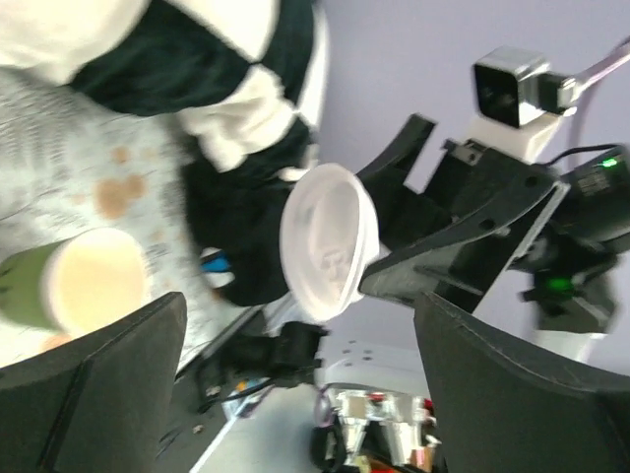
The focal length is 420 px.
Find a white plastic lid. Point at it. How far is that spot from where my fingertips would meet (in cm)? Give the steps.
Where the fingertips would meet: at (301, 294), depth: about 14.9 cm
White plastic lid: at (331, 224), depth: about 25.7 cm
Forward = object depth - fingertip depth = 25.7 - 14.9 = 10.8 cm
Right of the fingertips: about 1.6 cm
Down from the fingertips: about -2.9 cm
Total distance = sqrt(forward^2 + right^2 + down^2) = sqrt(10.8^2 + 1.6^2 + (-2.9)^2) = 11.3 cm
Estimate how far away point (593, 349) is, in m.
0.769
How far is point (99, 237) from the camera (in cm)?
32.8
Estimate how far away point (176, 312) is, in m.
0.135
